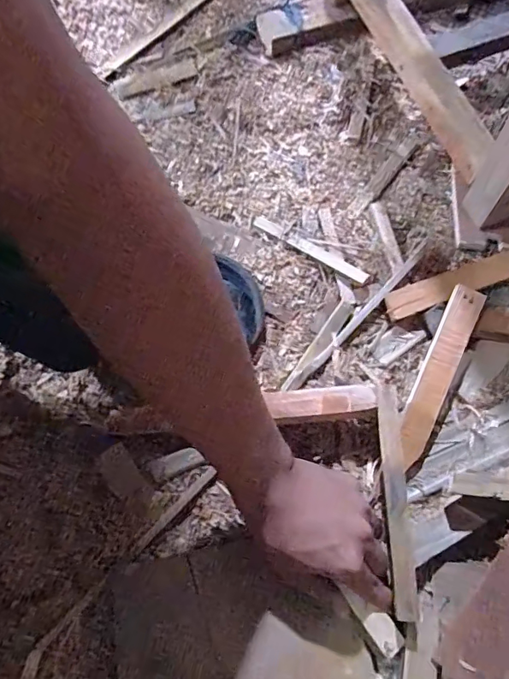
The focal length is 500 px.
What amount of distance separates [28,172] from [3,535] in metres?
0.332

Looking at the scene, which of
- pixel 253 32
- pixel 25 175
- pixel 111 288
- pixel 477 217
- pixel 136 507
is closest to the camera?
pixel 25 175

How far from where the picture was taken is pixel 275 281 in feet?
1.729

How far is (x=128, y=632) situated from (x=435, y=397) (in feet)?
1.101

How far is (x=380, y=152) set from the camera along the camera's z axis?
58.2 centimetres

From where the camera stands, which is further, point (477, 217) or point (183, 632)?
point (477, 217)

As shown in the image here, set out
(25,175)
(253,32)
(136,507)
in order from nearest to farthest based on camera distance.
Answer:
(25,175), (136,507), (253,32)

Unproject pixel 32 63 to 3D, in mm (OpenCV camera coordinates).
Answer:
(-85, -106, 209)

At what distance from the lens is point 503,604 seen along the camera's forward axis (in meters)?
0.358

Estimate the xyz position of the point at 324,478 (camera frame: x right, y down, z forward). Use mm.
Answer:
(57, 111, 386)

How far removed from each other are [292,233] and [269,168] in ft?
0.332

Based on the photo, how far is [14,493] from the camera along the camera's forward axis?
450mm

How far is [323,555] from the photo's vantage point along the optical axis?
0.346 meters

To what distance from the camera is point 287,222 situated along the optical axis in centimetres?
55.0

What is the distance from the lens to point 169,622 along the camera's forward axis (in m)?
0.413

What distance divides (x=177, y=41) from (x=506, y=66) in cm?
41.0

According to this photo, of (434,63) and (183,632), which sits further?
(434,63)

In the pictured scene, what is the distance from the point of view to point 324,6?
0.636 meters

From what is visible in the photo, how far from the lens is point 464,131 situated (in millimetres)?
489

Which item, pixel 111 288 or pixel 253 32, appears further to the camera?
pixel 253 32

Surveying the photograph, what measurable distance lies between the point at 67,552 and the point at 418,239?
1.524ft

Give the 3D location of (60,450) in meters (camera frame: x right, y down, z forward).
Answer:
(-0.178, 0.104, 0.473)

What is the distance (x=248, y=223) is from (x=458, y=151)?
230 millimetres
